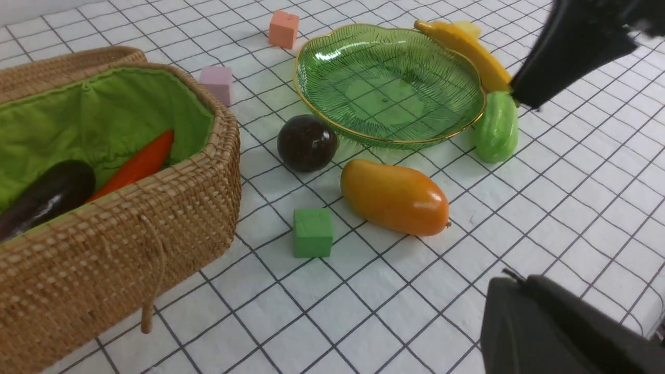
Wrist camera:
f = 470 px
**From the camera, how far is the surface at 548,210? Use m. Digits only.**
0.54

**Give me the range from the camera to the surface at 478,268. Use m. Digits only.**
0.48

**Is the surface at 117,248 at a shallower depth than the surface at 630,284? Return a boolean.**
true

